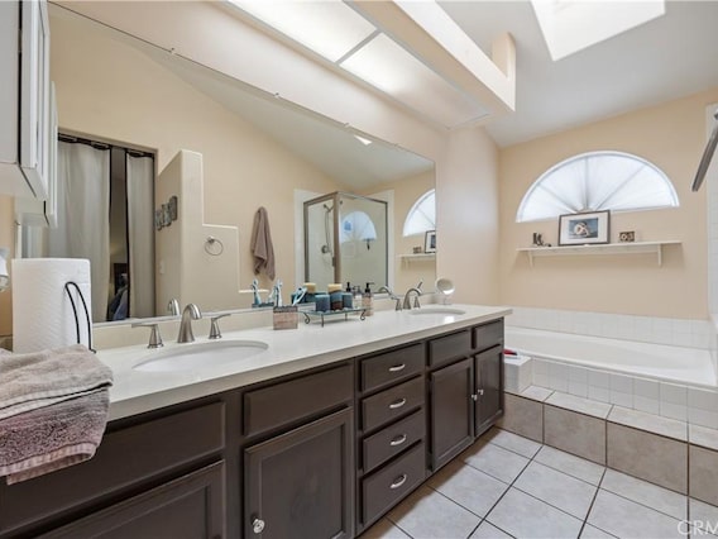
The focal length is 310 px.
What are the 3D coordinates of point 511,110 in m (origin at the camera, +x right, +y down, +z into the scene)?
(1.10, -1.15, 2.29)

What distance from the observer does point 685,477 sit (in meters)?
1.62

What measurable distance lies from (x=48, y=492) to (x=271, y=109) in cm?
167

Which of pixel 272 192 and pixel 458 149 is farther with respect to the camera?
pixel 458 149

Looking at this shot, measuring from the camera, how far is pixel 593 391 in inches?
83.9

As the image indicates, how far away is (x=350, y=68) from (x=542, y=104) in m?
1.97

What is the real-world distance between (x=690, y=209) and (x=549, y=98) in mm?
1413

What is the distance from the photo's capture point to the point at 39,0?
70 cm

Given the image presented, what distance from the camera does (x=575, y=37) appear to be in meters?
2.30

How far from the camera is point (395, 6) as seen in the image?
4.53ft

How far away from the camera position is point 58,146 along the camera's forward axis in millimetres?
1098

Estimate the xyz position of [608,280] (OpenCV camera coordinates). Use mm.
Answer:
(2258, 98, 2865)

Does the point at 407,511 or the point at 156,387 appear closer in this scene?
the point at 156,387

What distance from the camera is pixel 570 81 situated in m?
2.55

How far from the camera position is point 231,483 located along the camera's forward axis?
0.87 metres

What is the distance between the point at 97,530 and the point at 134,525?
0.08 metres

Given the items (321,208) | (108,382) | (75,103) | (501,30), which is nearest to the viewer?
(108,382)

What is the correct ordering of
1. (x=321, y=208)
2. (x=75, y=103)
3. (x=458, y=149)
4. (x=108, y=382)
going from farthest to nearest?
(x=458, y=149)
(x=321, y=208)
(x=75, y=103)
(x=108, y=382)

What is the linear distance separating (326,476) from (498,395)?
1484mm

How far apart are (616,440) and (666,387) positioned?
18.2 inches

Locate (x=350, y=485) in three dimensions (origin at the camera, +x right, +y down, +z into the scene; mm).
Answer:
(-33, 811, 1171)

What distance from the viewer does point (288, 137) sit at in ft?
5.63

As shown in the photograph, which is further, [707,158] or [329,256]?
[329,256]
